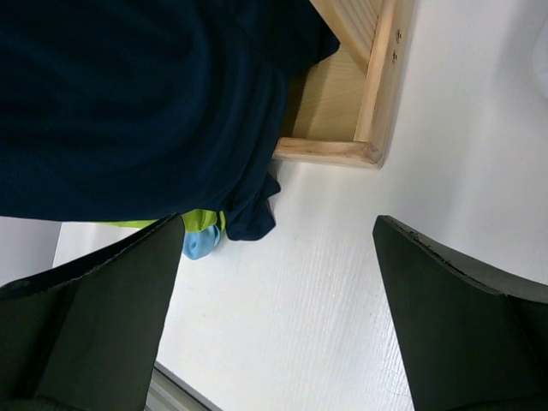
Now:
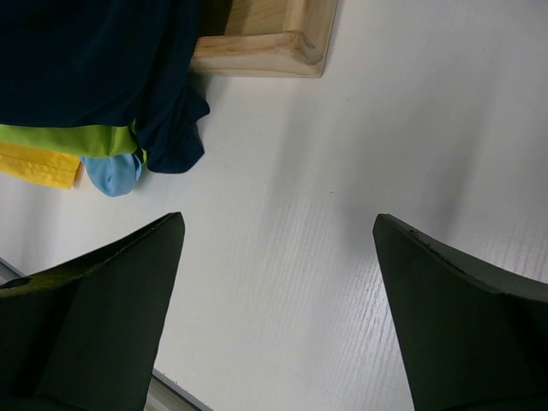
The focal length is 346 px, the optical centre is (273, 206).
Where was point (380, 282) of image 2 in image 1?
hidden
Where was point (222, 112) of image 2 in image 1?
[292, 192]
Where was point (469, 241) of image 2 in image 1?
hidden
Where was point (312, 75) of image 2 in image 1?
[374, 168]
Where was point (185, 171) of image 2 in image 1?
[258, 239]
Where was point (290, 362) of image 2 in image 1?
out of view
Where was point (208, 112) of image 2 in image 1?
[279, 191]
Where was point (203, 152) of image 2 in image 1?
[274, 224]
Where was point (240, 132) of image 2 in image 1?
[308, 209]
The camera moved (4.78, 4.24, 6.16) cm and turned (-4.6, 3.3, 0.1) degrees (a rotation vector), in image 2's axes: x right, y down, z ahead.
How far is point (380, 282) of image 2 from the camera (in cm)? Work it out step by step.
Same point in image 1: hidden, so can't triangulate
Estimated depth ≈ 26.2 cm
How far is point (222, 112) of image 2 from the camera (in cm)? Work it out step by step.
Same point in image 1: (292, 192)
Lens distortion: small
Corrected for the turn = (292, 192) rotated by (4.6, -3.3, -0.1) degrees = (272, 164)
Disparity in y = 164 - 112 = 52 px
Pixels from centre = 164 - 206 = -42 px
Depth = (focal length * move down - pixels from centre * move ahead) / disparity = (346 * 4.24 - (-42) * 6.16) / 52 = (1467.04 - (-258.72)) / 52 = 1725.76 / 52 = 33.2 cm
